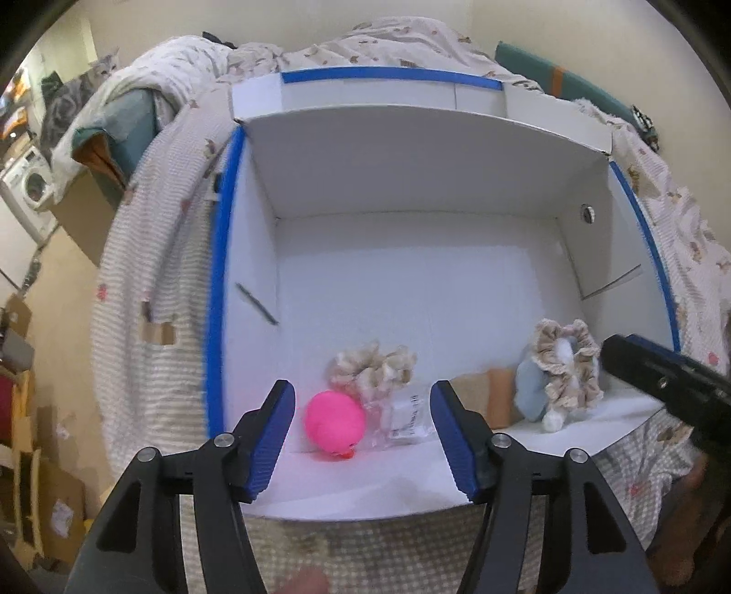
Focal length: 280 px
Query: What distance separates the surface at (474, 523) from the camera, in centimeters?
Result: Looks like 16.1 centimeters.
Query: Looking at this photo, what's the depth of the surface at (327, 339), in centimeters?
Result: It's 23.2 centimeters away.
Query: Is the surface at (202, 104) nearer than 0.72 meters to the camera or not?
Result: Yes.
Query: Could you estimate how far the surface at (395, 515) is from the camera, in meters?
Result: I'd estimate 0.091 meters.
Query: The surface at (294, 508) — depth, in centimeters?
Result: About 9.7 centimeters from the camera.
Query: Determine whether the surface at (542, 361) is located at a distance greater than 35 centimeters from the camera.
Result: No.
